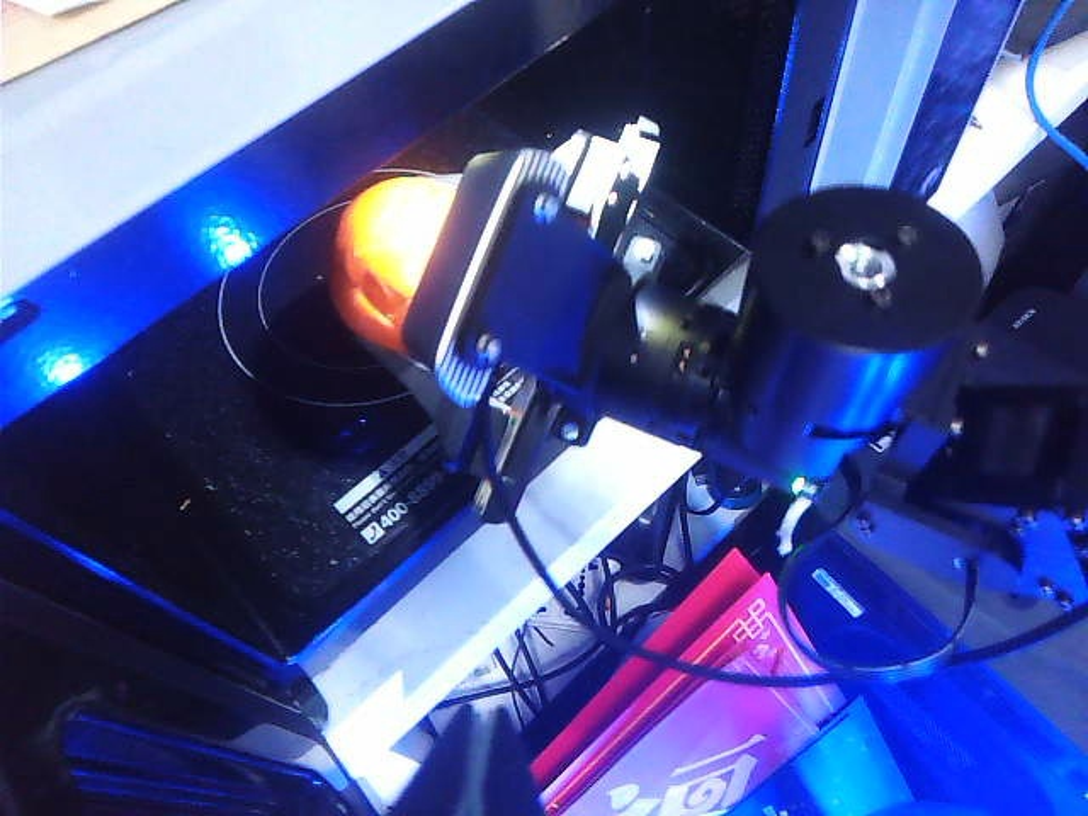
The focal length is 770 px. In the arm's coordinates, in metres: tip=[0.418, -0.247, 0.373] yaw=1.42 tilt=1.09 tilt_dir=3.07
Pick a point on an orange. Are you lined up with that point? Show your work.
Orange: pixel (388, 255)
Where the gripper would land if it went straight down: below the image
Offset right in the image ≈ -0.080 m
Offset up in the image ≈ 0.198 m
Image right, in the arm's axes = (cos(yaw), sin(yaw)) = (cos(1.42), sin(1.42)) = (0.150, 0.989)
Image up, in the arm's axes = (-sin(yaw), cos(yaw)) = (-0.989, 0.150)
Move = offset right × image right + offset up × image up = -0.080 × (0.150, 0.989) + 0.198 × (-0.989, 0.150) = (-0.208, -0.049) m
Goal = tip + move = (0.418, -0.247) + (-0.208, -0.049) = (0.210, -0.296) m
Length of the move = √((-0.208)² + (-0.049)²) = 0.214 m
Lined up (within 0.02 m)? 0.214 ≥ 0.02, so no
